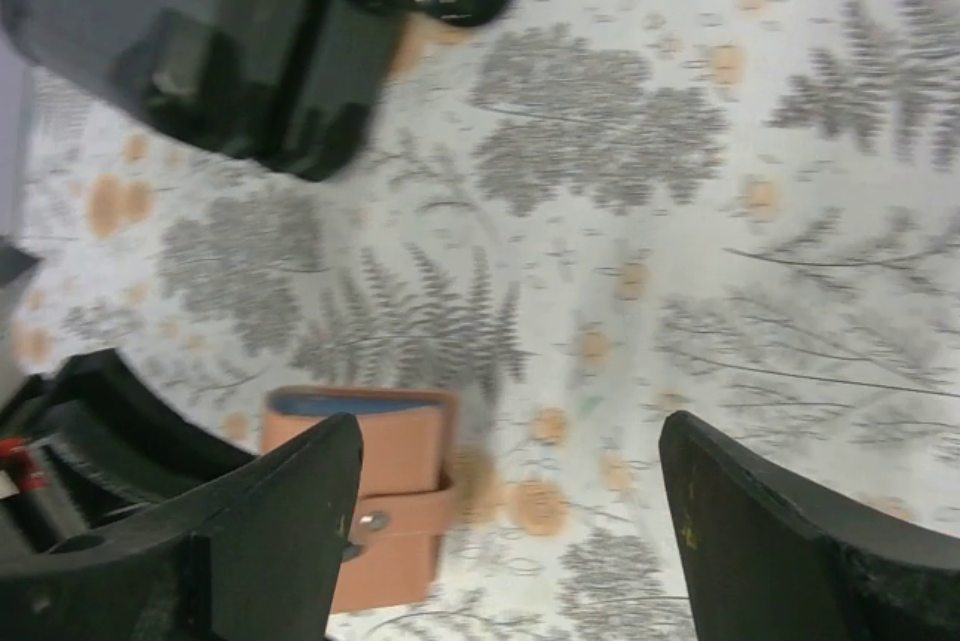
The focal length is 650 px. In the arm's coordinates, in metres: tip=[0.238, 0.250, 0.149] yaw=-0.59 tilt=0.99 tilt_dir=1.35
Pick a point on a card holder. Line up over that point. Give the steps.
Card holder: at (403, 515)
Going straight down, the gripper lands at: (675, 396)
Gap right in the image ≈ -0.098 m
Gap up in the image ≈ -0.048 m
Image right, in the arm's axes = (cos(yaw), sin(yaw)) = (cos(-0.59), sin(-0.59)) = (0.831, -0.556)
Image up, in the arm's axes = (-sin(yaw), cos(yaw)) = (0.556, 0.831)
Move = gap right × image right + gap up × image up = -0.098 × (0.831, -0.556) + (-0.048) × (0.556, 0.831) = (-0.108, 0.015) m
New position = tip + move = (0.238, 0.250) + (-0.108, 0.015) = (0.130, 0.265) m
Distance to move = √((-0.108)² + 0.015²) = 0.109 m
Lined up to begin with (within 0.02 m)? 0.109 ≥ 0.02, so no
